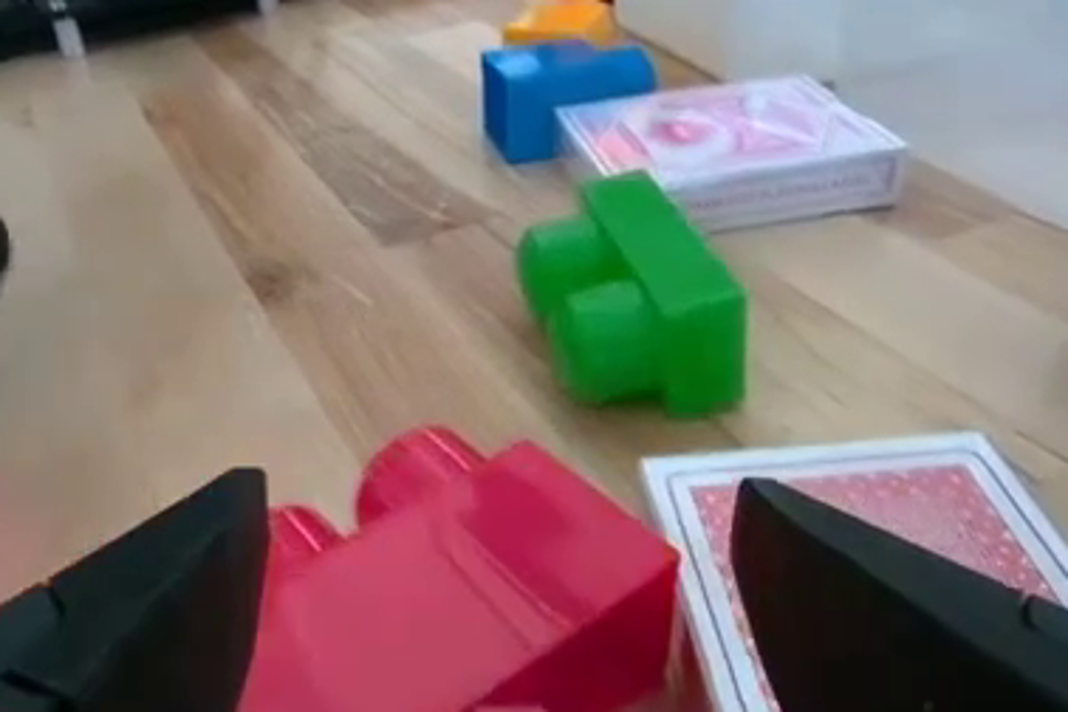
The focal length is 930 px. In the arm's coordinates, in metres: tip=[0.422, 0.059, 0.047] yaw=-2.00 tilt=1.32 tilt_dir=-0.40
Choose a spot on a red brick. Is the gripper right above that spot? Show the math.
Red brick: pixel (459, 620)
Spot straight below the gripper: (520, 677)
Gap right in the image ≈ -0.008 m
Gap up in the image ≈ 0.010 m
Image right, in the arm's axes = (cos(yaw), sin(yaw)) = (cos(-2.00), sin(-2.00)) = (-0.416, -0.909)
Image up, in the arm's axes = (-sin(yaw), cos(yaw)) = (0.909, -0.416)
Move = gap right · image right + gap up · image up = -0.008 · (-0.416, -0.909) + 0.010 · (0.909, -0.416) = (0.012, 0.003) m
Target = tip + move = (0.422, 0.059) + (0.012, 0.003) = (0.434, 0.062) m
Length of the move = √(0.012² + 0.003²) = 0.012 m
Lined up (within 0.02 m)? 0.012 < 0.02, so yes
